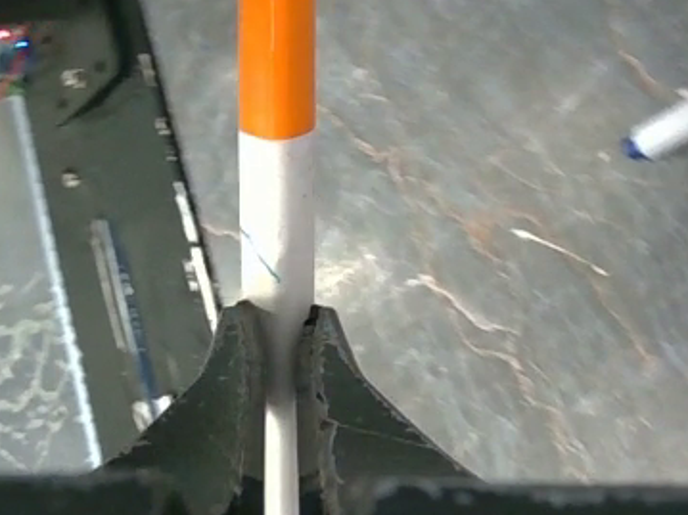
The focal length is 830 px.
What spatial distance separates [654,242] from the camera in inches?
9.50

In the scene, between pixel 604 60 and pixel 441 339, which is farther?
pixel 441 339

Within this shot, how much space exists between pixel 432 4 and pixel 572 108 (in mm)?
65

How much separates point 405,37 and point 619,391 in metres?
0.140

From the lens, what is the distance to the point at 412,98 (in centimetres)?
29.5

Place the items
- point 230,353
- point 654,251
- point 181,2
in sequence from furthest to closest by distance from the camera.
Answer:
1. point 181,2
2. point 654,251
3. point 230,353

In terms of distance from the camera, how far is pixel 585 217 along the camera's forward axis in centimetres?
25.5

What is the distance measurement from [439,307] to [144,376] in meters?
0.178

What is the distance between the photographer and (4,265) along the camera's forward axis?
0.496m

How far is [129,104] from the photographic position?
1.329 feet

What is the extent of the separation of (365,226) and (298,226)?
17.3cm

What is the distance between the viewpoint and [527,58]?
26.5cm

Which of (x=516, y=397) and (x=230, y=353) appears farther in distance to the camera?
(x=516, y=397)

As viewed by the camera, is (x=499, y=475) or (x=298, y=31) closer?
(x=298, y=31)

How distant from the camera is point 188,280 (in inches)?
14.99

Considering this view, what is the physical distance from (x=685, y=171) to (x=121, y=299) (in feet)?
0.909

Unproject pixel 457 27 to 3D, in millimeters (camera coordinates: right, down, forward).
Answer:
(38, -78, 281)

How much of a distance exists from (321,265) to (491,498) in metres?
0.292

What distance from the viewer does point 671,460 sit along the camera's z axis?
0.241 m

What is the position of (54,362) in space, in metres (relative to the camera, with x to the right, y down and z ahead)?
(-0.164, 0.059, 0.460)

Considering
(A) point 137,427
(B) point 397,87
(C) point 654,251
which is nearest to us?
(C) point 654,251

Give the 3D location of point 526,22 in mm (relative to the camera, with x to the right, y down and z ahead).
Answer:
(57, -75, 264)

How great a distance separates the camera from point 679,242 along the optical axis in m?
0.237
